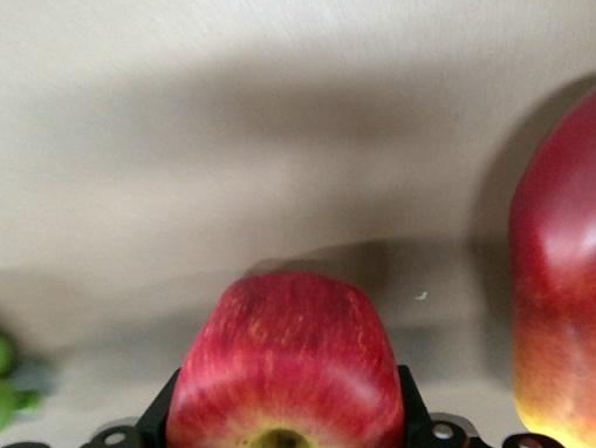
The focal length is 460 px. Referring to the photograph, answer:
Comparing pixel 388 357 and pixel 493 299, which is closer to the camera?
pixel 388 357

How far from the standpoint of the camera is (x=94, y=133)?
15.0 centimetres

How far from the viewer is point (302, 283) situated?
0.505 ft

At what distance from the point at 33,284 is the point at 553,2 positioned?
20.1 cm

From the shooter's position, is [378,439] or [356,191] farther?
[356,191]

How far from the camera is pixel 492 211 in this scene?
0.511 ft

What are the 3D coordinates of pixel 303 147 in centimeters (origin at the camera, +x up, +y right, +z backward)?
(2.5, 0.2, -15.0)

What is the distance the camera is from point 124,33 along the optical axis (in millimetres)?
138

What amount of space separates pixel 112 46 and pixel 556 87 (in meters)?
0.139

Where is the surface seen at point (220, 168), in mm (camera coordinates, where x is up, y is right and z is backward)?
(19, -26, -154)

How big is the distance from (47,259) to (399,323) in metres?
0.133

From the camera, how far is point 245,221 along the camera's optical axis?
16.1 centimetres

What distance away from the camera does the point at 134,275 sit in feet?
0.562

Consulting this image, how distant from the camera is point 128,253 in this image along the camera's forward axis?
16.8 cm

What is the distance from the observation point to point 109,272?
171 mm

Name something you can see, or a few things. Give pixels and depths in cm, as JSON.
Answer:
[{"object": "red apple", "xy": [283, 381], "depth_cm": 11.6}]

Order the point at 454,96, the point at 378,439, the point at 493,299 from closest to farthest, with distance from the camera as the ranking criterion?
the point at 378,439
the point at 454,96
the point at 493,299

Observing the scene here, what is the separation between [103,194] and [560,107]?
15.5cm
